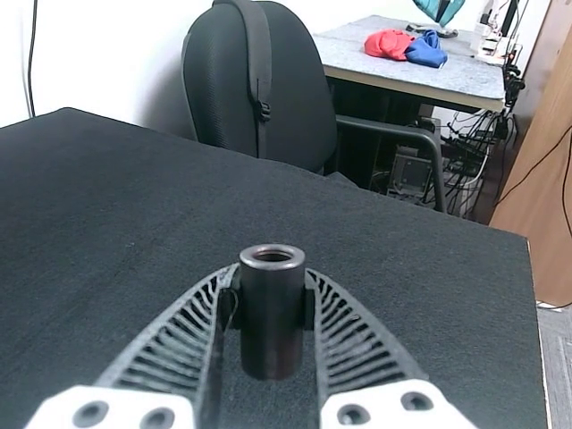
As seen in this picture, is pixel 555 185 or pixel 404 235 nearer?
pixel 404 235

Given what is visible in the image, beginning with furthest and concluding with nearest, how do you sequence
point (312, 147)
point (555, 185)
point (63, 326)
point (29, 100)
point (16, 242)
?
1. point (555, 185)
2. point (312, 147)
3. point (29, 100)
4. point (16, 242)
5. point (63, 326)

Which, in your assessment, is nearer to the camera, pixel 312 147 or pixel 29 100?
pixel 29 100

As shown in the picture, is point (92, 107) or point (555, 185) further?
point (555, 185)

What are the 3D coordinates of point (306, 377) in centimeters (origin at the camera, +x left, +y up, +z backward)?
(-1.4, -10.1, -24.2)

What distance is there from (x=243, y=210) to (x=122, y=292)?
5.29 inches

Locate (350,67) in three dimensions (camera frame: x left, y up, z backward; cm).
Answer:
(-19.4, 39.9, -115.2)

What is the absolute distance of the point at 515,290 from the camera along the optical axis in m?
0.340

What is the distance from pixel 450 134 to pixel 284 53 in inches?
51.58

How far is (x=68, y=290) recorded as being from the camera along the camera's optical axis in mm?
287

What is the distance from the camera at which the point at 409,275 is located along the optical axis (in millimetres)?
334

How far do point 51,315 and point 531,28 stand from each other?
2.020m

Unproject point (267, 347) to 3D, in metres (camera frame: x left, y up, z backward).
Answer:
(0.004, -0.041, -0.120)

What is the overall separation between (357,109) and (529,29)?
978 millimetres

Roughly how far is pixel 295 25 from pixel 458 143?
4.056ft

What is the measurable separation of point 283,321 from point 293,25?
85.6 centimetres

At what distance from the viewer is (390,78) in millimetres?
1119

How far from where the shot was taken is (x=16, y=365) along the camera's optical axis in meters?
0.236

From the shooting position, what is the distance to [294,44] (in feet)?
2.847

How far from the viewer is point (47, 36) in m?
0.520

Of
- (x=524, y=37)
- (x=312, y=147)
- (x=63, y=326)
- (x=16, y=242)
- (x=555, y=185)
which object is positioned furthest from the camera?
(x=524, y=37)

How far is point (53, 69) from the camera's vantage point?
21.25 inches

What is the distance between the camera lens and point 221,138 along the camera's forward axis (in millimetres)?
709
